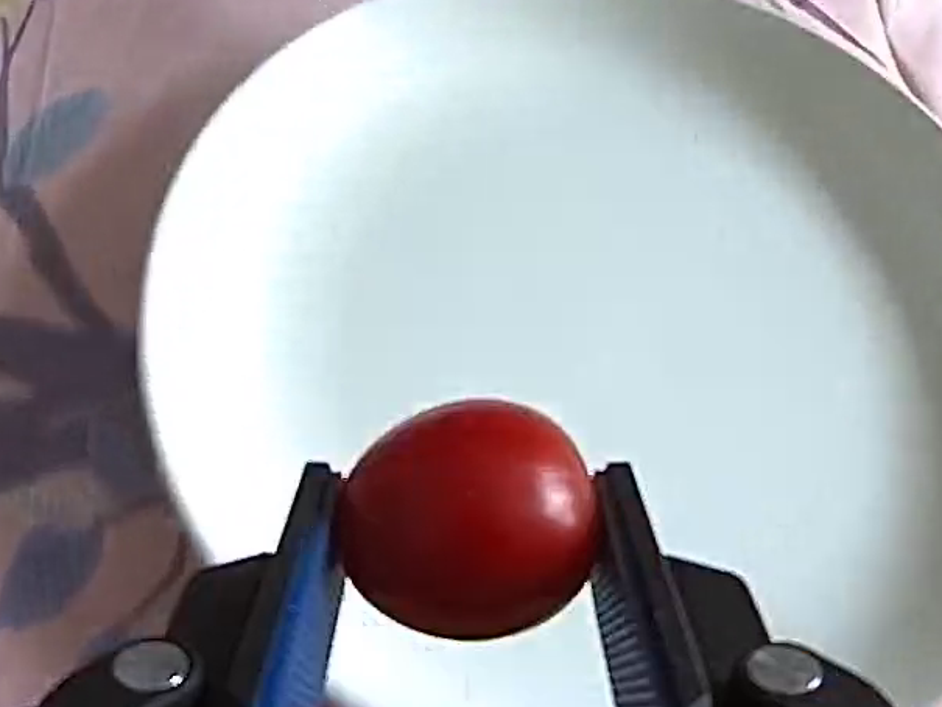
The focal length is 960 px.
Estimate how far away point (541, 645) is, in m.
0.208
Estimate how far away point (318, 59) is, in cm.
27.7
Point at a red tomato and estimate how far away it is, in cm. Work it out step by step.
Location: (466, 524)
Opposite edges: (342, 553), (594, 490)
Apparent span = sqrt((594 - 342)^2 + (553 - 490)^2) = 260 px
Real span: about 3.1 cm
Distance = focal length * real span / apparent span = 960 * 3.1 / 260 = 11.4 cm
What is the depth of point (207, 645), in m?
0.085
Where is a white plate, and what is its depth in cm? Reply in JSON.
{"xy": [631, 207], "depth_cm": 28.7}
